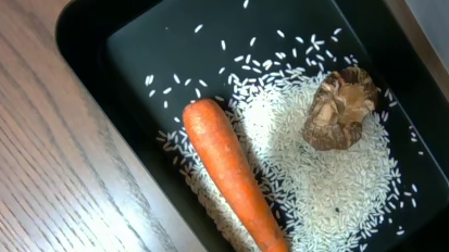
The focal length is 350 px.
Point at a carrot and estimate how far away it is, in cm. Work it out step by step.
Position in the image: (207, 123)
Endpoints: (223, 196), (254, 180)
Apparent size = sqrt((254 - 223)^2 + (196 - 180)^2) = 35 px
Real size ≈ 2.3 cm
Distance from the camera = focal length * real size / apparent size = 350 * 2.3 / 35 = 23.0 cm
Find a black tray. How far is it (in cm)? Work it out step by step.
Position in the image: (124, 30)
Endpoints: (168, 198), (398, 27)
Apparent size = sqrt((398 - 168)^2 + (198 - 27)^2) = 287 px
Real size ≈ 19.5 cm
Distance from the camera = focal length * real size / apparent size = 350 * 19.5 / 287 = 23.8 cm
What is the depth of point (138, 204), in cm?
25.6
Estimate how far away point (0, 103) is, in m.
0.241
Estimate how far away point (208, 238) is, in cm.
25.2
